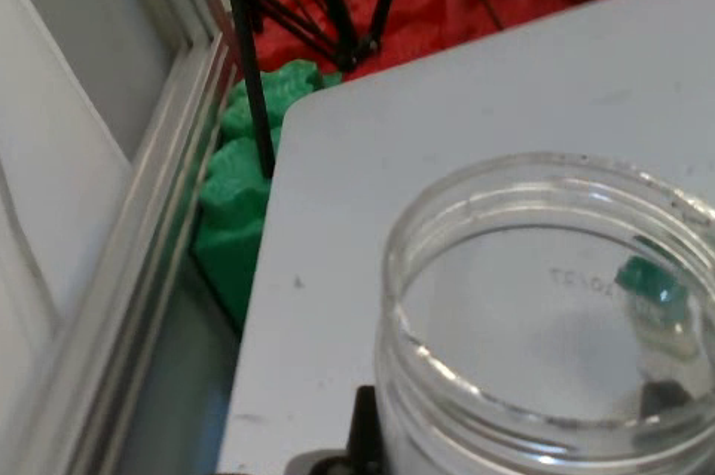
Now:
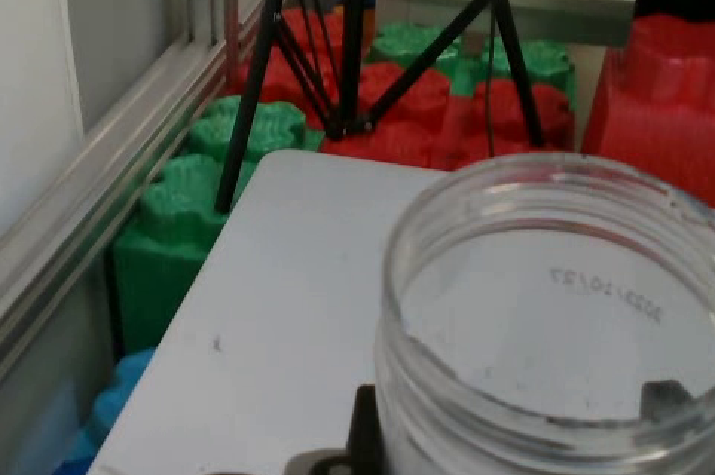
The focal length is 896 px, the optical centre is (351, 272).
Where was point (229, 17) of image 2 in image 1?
[215, 10]
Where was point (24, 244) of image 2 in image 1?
[112, 275]
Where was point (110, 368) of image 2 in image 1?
hidden
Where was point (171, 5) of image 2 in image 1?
[159, 22]
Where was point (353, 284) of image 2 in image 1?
[399, 183]
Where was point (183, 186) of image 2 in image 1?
[230, 171]
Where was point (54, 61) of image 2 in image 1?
[74, 113]
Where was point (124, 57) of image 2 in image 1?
[136, 86]
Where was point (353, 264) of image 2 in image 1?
[394, 167]
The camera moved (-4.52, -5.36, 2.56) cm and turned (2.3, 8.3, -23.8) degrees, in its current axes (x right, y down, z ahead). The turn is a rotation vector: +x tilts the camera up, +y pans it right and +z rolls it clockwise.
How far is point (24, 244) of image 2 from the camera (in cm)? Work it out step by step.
Same point in image 1: (112, 275)
Lens distortion: small
Corrected for the turn = (112, 275) rotated by (-2.3, -8.3, 23.8) degrees = (-17, 182)
Shift in y = 182 - 244 = -62 px
Pixels from centre = 182 - 272 = -90 px
Depth = (focal length × move down - pixels from centre × move ahead) / shift = (896 × (-5.36) - (-90) × 2.56) / (-62) = (-4802.56 - (-230.4)) / (-62) = -4572.16 / (-62) = 73.7 cm
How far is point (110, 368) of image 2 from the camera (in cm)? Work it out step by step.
Same point in image 1: hidden, so can't triangulate
Depth ≈ 114.0 cm
